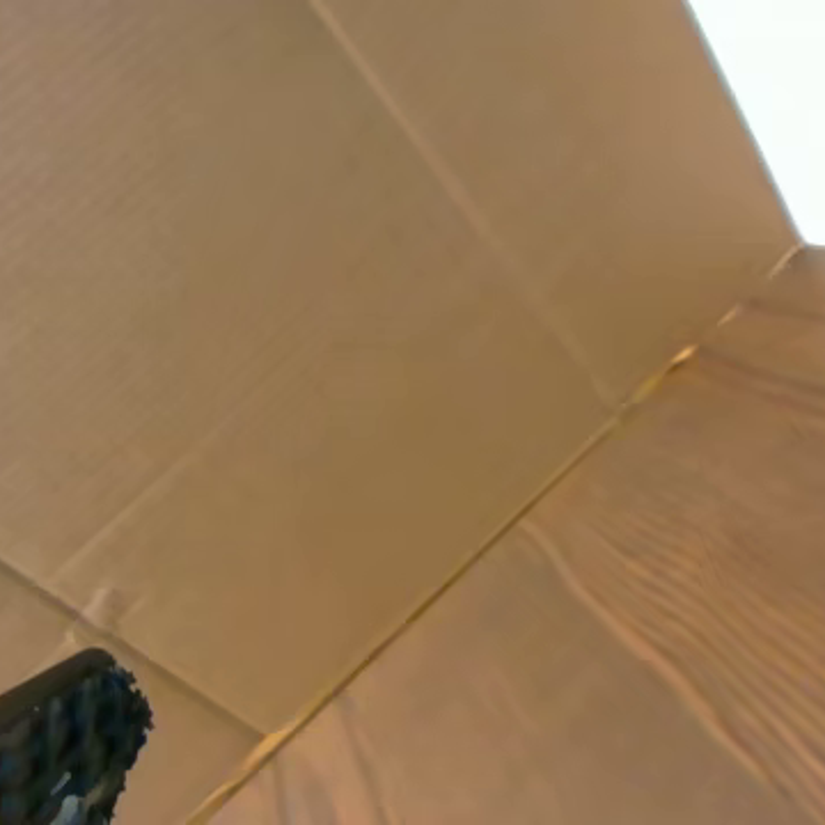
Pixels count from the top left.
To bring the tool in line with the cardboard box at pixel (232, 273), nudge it left.
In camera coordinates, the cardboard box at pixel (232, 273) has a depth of 47 cm.
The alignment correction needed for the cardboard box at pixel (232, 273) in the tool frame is 16 cm to the left and 6 cm down.
